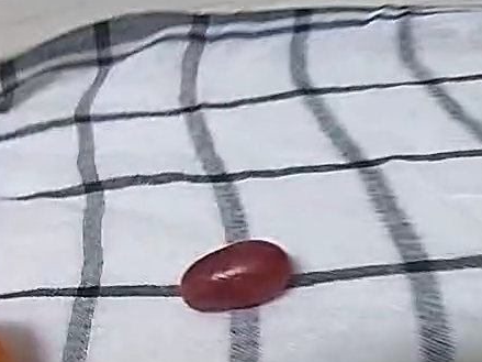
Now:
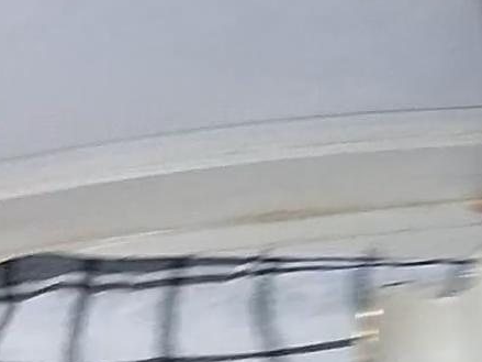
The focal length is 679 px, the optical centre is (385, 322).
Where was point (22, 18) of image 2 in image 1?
out of view
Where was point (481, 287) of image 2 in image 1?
out of view
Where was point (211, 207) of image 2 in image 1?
out of view
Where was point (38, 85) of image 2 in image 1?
out of view
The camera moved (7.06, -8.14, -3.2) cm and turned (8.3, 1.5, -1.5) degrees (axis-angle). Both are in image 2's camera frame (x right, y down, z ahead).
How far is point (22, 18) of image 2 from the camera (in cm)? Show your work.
Same point in image 1: out of view, so can't triangulate
Depth by eye ≈ 33.5 cm
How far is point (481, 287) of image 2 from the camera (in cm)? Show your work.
Same point in image 1: out of view, so can't triangulate
Depth by eye ≈ 29.0 cm
